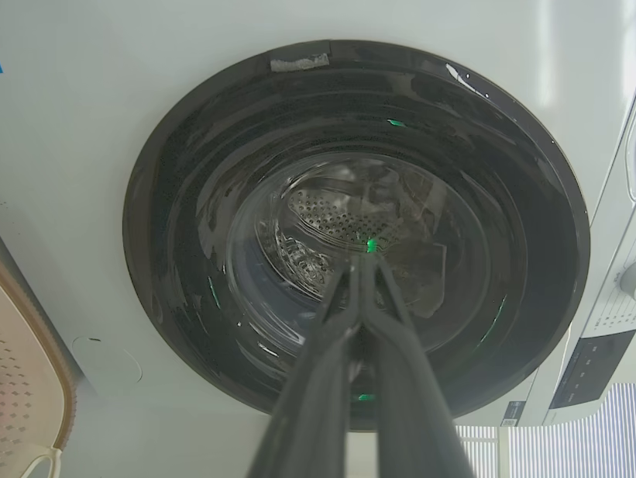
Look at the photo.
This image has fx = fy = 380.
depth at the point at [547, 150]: 30 centimetres.
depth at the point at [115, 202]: 44 centimetres.
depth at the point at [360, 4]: 29 centimetres.
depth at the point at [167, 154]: 36 centimetres.
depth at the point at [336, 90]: 31 centimetres.
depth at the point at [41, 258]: 52 centimetres.
